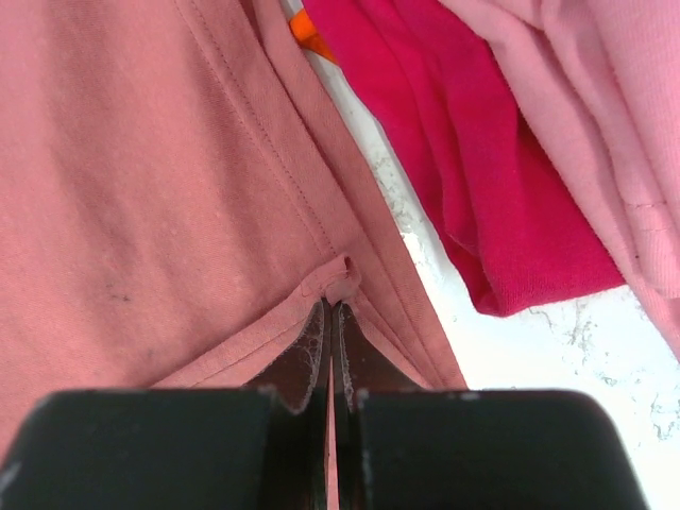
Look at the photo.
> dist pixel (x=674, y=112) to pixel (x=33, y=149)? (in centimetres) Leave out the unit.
19.8
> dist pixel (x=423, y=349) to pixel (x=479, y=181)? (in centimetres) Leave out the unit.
8.1
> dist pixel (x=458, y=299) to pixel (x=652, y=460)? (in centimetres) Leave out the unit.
11.2
